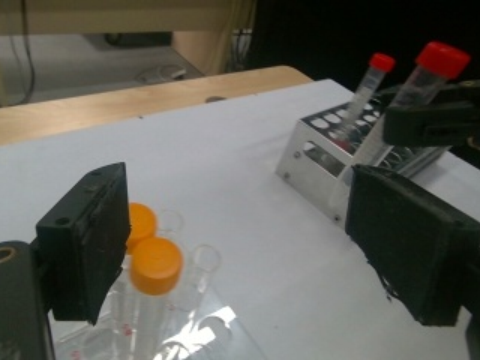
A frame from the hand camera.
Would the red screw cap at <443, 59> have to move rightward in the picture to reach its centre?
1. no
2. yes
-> 1.
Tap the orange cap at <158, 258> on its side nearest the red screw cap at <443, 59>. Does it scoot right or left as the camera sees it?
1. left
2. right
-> 1.
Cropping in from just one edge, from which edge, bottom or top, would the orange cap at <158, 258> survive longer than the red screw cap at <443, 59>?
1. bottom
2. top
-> 2.
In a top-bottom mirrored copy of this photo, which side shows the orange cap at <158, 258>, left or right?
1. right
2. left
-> 2.
